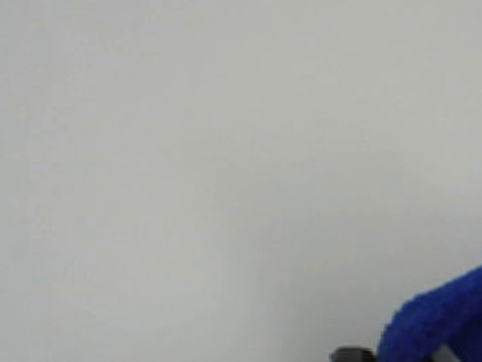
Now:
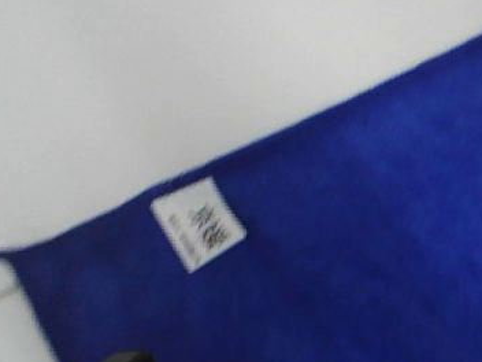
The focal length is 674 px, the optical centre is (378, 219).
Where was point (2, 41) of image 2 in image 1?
[163, 200]
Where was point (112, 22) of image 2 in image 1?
[283, 172]
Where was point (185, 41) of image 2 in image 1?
[365, 188]
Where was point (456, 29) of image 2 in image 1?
out of view
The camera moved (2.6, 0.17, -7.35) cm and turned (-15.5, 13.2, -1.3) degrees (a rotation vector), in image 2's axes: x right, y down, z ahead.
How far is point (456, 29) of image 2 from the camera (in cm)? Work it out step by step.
Match in image 1: out of view, so can't triangulate
Depth: about 31.1 cm
